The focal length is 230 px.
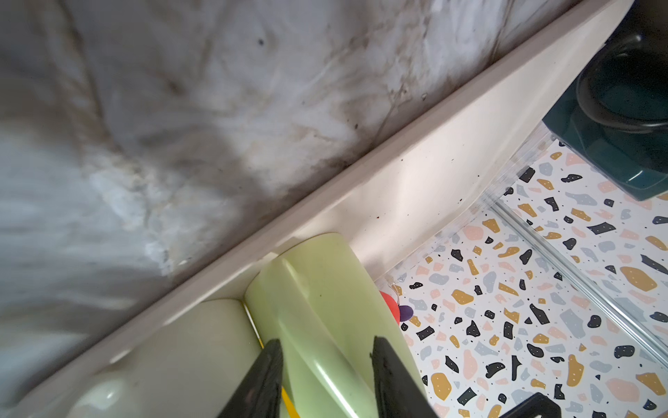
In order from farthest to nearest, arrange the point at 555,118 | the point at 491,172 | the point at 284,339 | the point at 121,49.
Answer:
the point at 491,172 > the point at 555,118 > the point at 284,339 > the point at 121,49

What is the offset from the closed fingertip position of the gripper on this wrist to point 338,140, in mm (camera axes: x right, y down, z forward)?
(4, -82, 3)

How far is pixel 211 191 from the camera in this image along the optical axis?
0.080 m

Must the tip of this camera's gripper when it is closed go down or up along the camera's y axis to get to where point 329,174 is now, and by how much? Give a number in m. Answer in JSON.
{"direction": "up", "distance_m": 0.071}

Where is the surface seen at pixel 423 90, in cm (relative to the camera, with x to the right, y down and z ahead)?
(4.2, -5.4, 10.5)

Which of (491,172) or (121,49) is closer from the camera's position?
(121,49)

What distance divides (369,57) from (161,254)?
3.87 inches

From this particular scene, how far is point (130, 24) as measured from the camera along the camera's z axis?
4.2cm

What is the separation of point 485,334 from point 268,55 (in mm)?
902

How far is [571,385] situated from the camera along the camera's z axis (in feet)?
2.122

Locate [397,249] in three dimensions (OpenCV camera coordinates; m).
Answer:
(0.098, 0.040, 0.337)

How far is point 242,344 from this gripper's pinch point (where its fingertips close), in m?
0.059

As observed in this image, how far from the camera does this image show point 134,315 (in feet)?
0.337

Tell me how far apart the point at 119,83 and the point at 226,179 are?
0.118 ft

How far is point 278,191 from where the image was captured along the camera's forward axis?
3.88 inches

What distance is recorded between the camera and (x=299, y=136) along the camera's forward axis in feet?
0.275

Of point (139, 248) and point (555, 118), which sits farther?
point (555, 118)

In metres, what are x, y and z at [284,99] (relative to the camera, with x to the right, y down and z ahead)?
(-0.014, -0.034, 0.070)

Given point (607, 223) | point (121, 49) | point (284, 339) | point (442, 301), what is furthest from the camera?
point (442, 301)

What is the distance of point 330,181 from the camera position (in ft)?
0.348

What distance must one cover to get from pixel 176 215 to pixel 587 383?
1034 millimetres

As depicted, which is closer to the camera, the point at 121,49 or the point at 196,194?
the point at 121,49

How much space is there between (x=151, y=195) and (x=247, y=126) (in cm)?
3.4

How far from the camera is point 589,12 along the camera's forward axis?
11.6 cm

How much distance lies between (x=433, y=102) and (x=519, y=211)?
0.830 m

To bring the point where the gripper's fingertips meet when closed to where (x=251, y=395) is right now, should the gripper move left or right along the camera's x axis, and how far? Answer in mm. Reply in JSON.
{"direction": "left", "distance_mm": 21}

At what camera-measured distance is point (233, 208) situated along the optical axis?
9.1 centimetres
